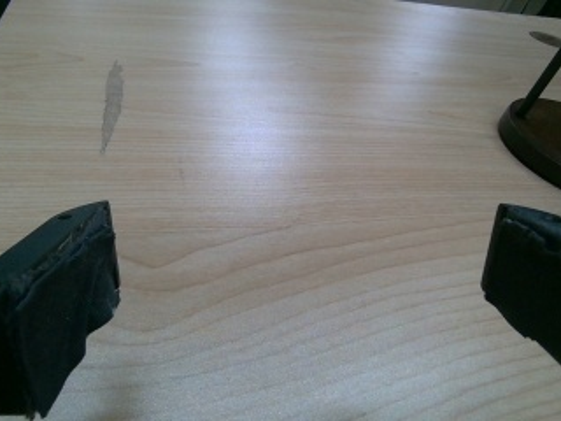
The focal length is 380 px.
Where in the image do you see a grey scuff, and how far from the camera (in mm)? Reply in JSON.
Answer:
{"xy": [113, 104], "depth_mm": 204}

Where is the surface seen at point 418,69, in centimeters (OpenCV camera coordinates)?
(11.3, -11.7, 31.9)

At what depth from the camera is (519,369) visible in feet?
0.458

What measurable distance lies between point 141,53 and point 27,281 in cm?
23.1

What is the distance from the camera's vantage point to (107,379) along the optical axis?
10.9 centimetres

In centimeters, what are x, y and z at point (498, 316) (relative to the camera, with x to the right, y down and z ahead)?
(8.6, 4.2, 15.4)

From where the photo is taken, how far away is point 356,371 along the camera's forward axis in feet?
0.415

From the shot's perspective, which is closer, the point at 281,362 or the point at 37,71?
the point at 281,362

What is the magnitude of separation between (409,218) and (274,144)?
7.9 centimetres

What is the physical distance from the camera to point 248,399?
113mm

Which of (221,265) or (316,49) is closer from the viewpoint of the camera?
(221,265)

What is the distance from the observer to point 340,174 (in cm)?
19.9

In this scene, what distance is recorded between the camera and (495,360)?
140 millimetres

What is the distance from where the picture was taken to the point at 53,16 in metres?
0.263

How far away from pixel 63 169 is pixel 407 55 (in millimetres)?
296

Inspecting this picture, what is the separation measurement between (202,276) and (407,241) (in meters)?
0.093

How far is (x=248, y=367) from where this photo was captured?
12.0cm

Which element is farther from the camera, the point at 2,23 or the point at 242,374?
the point at 2,23
